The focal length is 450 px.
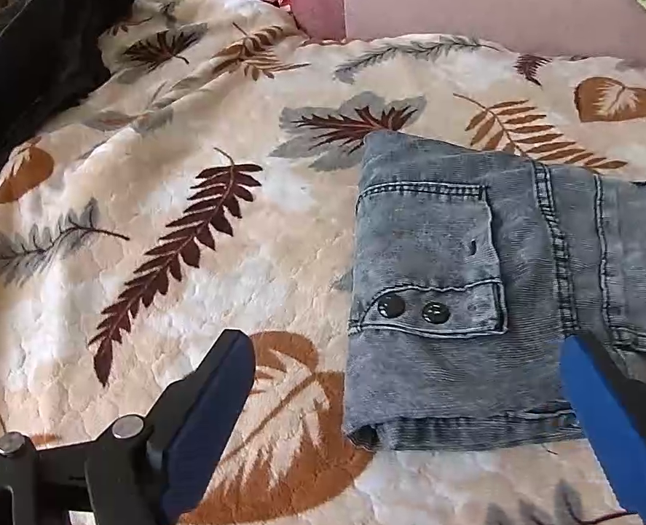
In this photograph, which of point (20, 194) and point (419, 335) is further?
point (20, 194)

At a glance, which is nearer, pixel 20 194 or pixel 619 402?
pixel 619 402

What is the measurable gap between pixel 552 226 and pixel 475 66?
0.333 m

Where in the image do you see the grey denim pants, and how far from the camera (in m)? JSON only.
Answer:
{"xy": [516, 290], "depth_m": 0.220}

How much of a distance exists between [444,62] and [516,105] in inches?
4.82

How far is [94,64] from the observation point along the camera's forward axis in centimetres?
53.3

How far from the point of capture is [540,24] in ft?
1.723

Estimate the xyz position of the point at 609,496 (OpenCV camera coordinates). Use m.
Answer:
(0.145, 0.133, 0.180)

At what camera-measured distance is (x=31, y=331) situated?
28.0cm

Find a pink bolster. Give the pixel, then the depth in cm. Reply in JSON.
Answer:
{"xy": [516, 0], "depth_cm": 51.3}

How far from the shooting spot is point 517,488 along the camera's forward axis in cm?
19.6

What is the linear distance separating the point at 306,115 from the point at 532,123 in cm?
23.4

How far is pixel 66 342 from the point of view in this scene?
27.3cm

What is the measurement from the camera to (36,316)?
0.289 m

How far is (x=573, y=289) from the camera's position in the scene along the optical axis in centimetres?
21.3

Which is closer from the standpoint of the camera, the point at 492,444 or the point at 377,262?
the point at 492,444

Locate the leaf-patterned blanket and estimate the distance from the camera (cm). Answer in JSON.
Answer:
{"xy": [151, 225], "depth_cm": 34.7}

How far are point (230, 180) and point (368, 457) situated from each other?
25.5 centimetres

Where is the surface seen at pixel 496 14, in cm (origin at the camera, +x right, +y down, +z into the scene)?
(23.9, -35.5, 53.5)

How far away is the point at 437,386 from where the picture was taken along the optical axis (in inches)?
7.75
